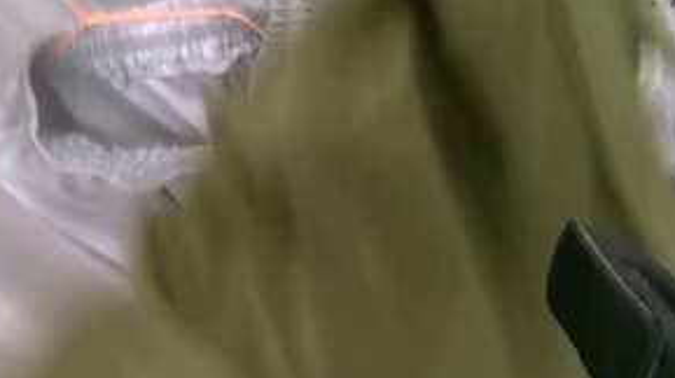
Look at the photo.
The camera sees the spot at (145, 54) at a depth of 0.535 m.
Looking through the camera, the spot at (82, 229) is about 0.654 m away.
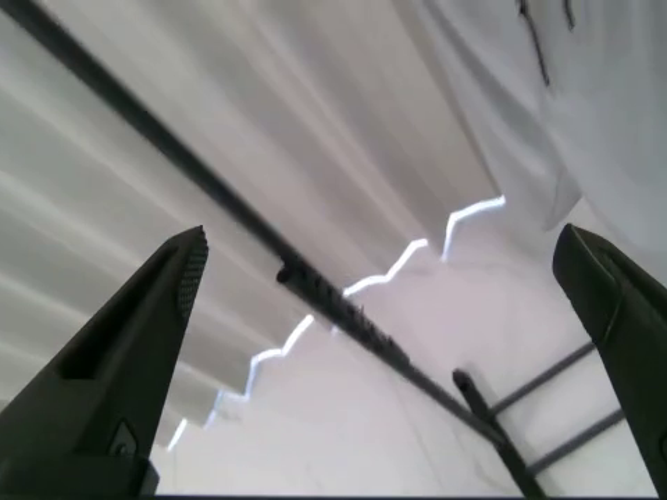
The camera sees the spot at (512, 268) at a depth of 1.200 m.
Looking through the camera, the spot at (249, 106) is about 1.000 m away.
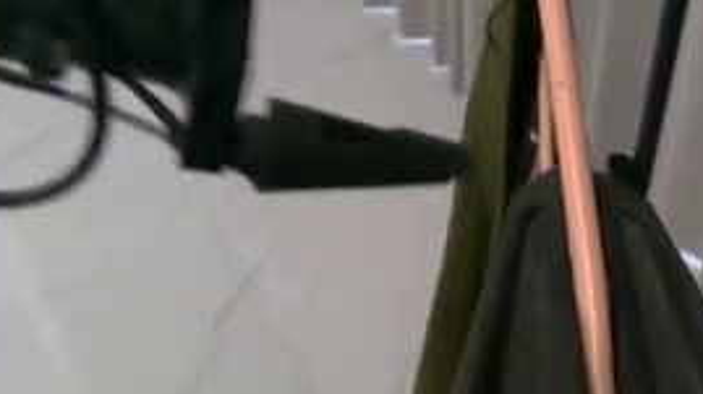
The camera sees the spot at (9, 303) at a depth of 1.763 m.
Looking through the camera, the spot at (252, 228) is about 1.917 m away.
